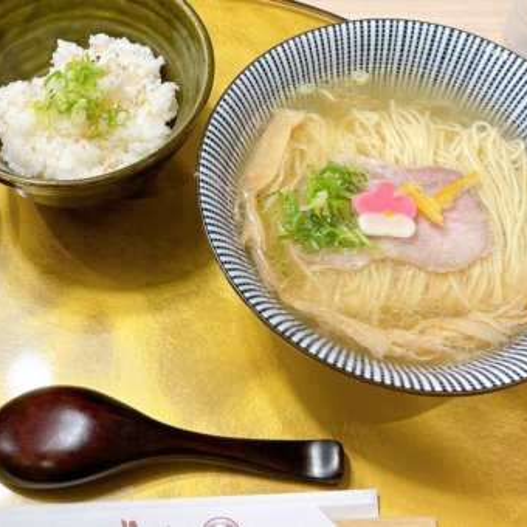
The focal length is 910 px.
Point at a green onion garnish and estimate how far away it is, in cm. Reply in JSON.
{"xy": [324, 210], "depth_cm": 46.8}
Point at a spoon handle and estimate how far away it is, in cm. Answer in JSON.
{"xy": [264, 454], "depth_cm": 42.7}
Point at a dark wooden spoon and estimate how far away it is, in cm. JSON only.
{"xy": [126, 442], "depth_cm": 42.7}
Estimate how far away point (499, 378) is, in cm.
38.4
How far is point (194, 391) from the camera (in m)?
0.454
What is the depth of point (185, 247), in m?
0.497
